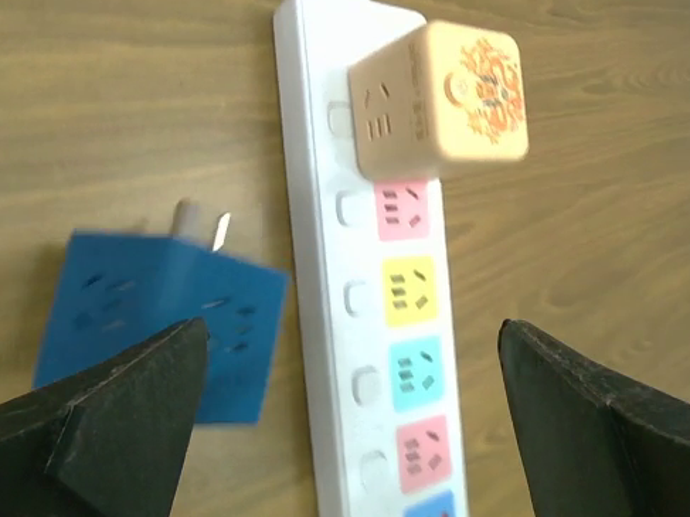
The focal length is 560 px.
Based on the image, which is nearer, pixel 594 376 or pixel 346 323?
pixel 594 376

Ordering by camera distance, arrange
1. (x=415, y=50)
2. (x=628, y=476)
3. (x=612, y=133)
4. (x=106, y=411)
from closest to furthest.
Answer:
(x=628, y=476) < (x=106, y=411) < (x=415, y=50) < (x=612, y=133)

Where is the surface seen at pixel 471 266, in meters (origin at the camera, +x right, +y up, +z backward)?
(0.079, -0.005, -0.343)

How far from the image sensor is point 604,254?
42.3 centimetres

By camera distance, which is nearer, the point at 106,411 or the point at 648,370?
the point at 106,411

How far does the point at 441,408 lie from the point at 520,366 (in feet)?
0.541

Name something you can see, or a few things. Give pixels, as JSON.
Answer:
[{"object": "plug", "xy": [159, 326]}]

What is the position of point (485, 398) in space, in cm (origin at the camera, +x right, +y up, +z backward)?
(8.9, -8.9, -34.5)

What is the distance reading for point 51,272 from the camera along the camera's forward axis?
8.69 inches

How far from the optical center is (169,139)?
24.7cm

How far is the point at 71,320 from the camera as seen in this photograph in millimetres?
184

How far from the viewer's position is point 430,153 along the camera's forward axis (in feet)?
0.723

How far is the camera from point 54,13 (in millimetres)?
225

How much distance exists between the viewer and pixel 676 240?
1.591 feet

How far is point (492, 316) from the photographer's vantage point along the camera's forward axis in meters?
0.351

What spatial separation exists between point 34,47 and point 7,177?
5.2 cm

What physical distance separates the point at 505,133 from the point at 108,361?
7.17 inches

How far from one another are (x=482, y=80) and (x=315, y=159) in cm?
8.0
